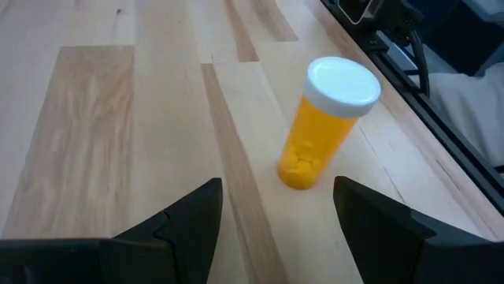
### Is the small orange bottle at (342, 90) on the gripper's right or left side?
Going by the photo, right.

